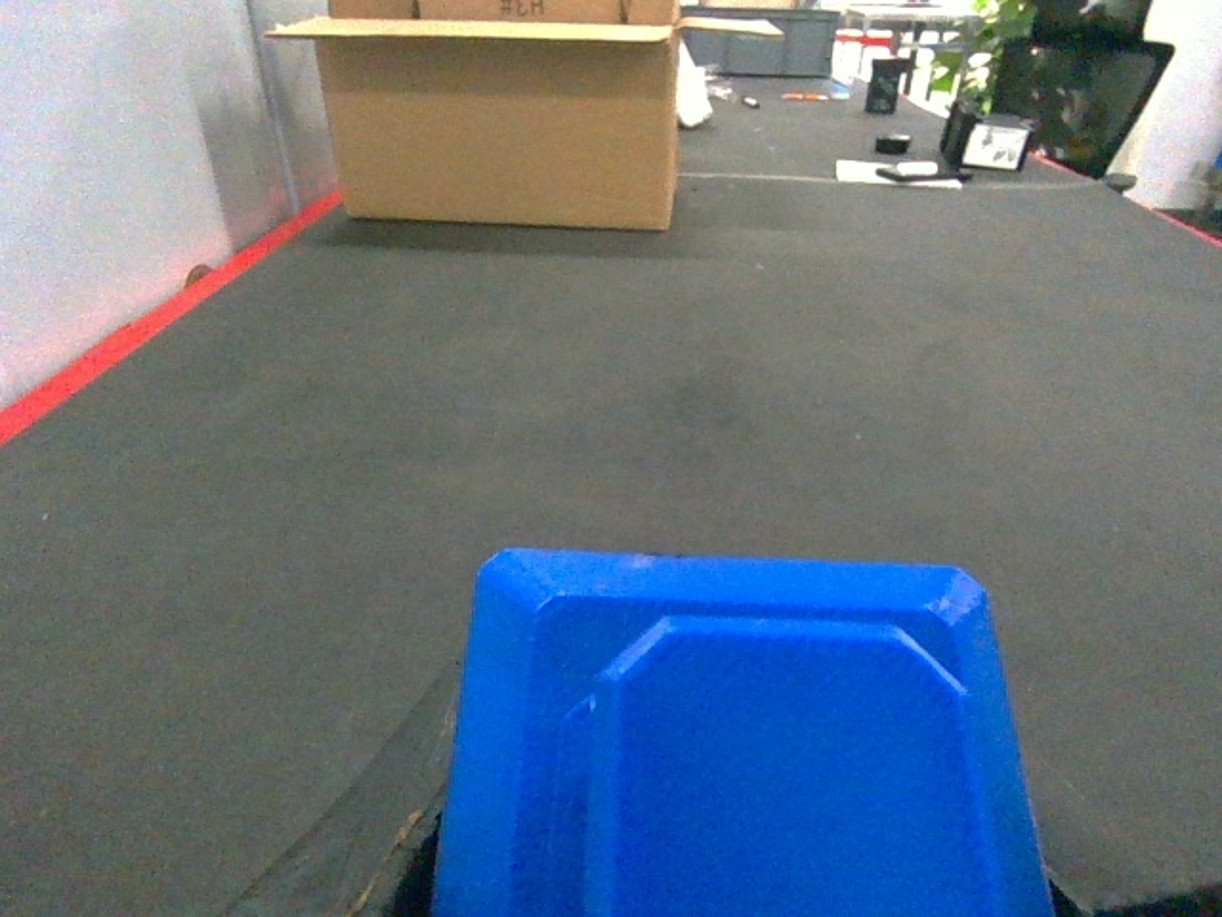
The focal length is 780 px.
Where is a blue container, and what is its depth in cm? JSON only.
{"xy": [697, 736], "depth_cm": 6.2}
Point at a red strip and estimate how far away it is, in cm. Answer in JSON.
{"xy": [134, 335], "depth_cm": 77.5}
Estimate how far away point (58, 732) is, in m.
0.369
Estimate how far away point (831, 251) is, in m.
1.025
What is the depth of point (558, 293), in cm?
87.0
